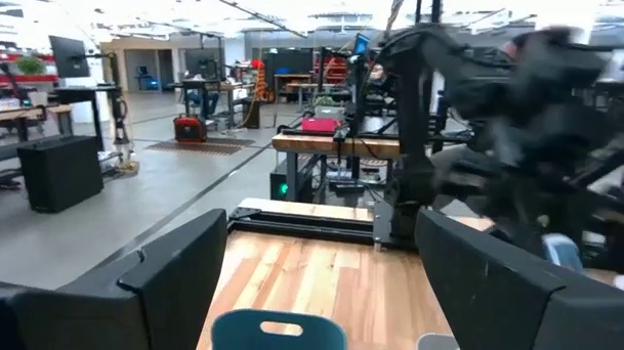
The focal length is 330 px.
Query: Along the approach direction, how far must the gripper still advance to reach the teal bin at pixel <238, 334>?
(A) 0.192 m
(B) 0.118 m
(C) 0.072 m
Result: (A)
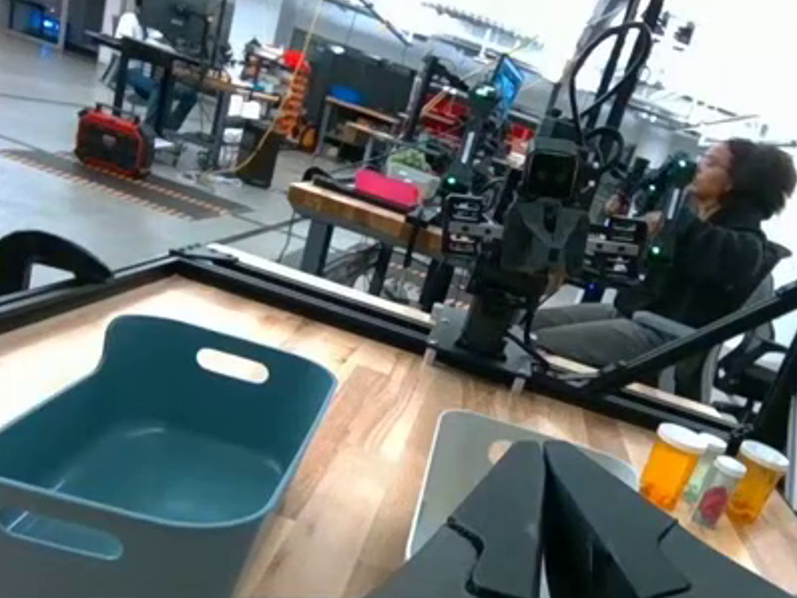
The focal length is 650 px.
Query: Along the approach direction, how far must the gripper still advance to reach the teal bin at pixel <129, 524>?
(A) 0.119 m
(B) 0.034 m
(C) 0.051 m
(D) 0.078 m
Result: (A)
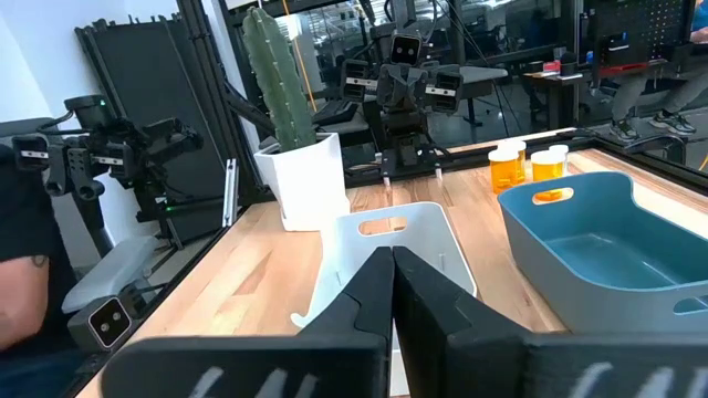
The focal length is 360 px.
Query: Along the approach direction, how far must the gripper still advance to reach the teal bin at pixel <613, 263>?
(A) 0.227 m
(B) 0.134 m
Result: (A)
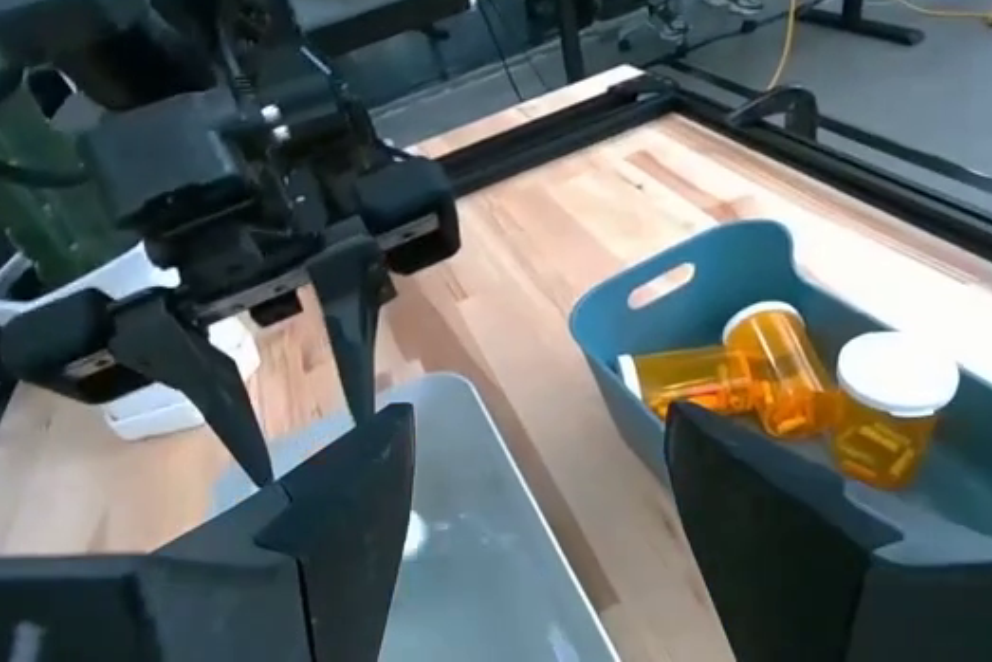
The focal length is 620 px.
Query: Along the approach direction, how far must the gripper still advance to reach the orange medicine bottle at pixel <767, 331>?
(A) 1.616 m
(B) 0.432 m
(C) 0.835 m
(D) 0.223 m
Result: (D)
